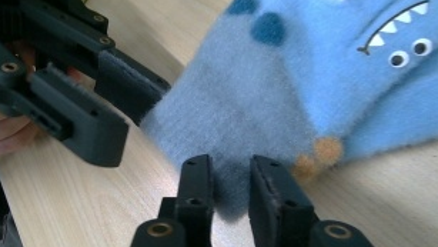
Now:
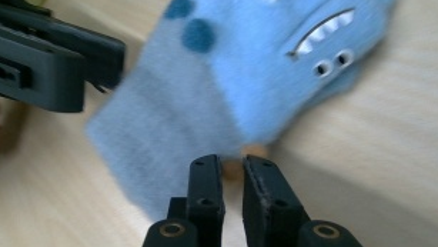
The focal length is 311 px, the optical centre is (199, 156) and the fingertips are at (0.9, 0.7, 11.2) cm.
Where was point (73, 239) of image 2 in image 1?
[128, 217]
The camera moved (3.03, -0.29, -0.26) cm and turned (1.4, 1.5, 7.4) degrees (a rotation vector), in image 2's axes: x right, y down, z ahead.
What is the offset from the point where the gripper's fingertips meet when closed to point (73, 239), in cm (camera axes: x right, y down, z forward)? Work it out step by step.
In image 1: (128, 217)
Lens distortion: small
Without the rotation = (128, 217) rotated by (-1.4, -1.5, -7.4) degrees = (128, 235)
Shift in x = 128 - 73 = 55 px
Pixels from centre = 128 - 199 = -71 px
Depth = (focal length · move right - pixels from centre · move ahead) / shift = (311 · 3.03 - (-71) · (-0.26)) / 55 = (942.33 - 18.46) / 55 = 923.87 / 55 = 16.8 cm
Right of the camera = (x - centre x) · depth / focal length = (73 - 199) · 16.8 / 311 = -6.8 cm
Down from the camera = (y - centre y) · depth / focal length = (239 - 156) · 16.8 / 311 = 4.5 cm
From the fingertips = (right, down, depth) - fingertips = (-6.8, 4.5, 16.8) - (0.9, 0.7, 11.2) = (-7.7, 3.8, 5.6) cm
Between the fingers? no
